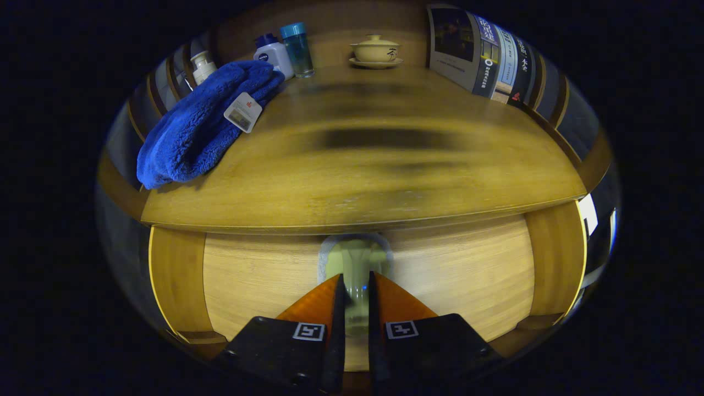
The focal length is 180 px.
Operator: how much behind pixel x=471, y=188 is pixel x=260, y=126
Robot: 0.049 metres.
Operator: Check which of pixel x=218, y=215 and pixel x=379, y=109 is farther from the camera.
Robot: Pixel x=379, y=109.
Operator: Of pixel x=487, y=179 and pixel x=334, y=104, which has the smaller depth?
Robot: Pixel x=487, y=179.
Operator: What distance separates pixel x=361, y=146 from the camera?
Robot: 0.109 metres.
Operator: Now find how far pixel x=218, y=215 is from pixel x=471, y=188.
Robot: 0.158 metres.
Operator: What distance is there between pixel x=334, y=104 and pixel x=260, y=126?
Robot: 0.073 metres.
